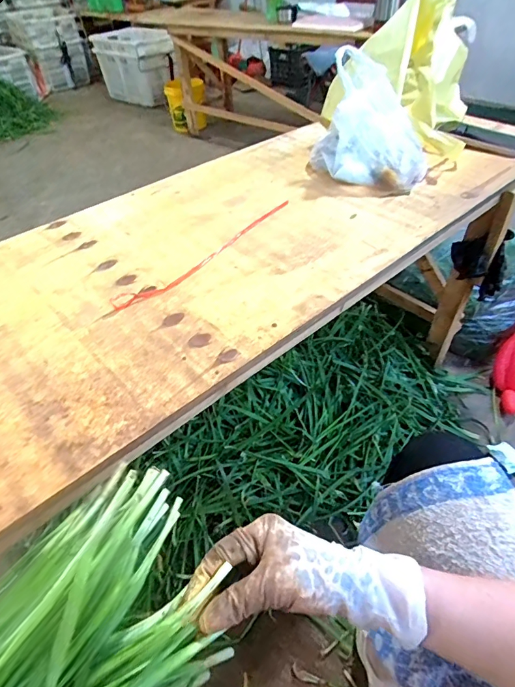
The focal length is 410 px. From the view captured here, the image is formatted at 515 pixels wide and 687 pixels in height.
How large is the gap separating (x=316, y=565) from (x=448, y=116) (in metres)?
0.864

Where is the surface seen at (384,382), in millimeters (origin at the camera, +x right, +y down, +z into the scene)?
(321, 98, 1040)

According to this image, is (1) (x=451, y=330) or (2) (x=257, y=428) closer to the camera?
(2) (x=257, y=428)

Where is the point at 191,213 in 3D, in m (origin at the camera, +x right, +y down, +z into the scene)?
(-0.105, -0.207, 0.658)

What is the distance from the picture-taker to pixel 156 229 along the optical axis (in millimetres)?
625

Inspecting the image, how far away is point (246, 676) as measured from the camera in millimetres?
714

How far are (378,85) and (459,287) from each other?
1.518ft

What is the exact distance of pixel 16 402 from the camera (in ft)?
1.329

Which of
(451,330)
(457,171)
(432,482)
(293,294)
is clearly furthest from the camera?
(451,330)

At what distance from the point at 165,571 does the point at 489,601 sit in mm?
659

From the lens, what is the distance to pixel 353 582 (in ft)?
0.983

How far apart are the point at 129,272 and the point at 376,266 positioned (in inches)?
12.87

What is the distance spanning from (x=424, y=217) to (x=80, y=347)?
0.507 m

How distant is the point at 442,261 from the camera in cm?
107.2

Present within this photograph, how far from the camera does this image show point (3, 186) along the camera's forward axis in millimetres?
2107

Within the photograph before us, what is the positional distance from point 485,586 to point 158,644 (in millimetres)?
254

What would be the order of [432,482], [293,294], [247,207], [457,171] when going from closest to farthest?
[432,482], [293,294], [247,207], [457,171]

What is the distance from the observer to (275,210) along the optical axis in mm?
641

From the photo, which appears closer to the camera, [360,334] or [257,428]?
[257,428]

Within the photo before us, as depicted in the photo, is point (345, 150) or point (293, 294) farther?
point (345, 150)

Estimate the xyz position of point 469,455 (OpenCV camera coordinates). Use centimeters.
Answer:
(51.6, 27.2, 100.3)

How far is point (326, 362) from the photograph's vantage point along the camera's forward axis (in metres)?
1.013

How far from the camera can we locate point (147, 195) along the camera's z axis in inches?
28.81
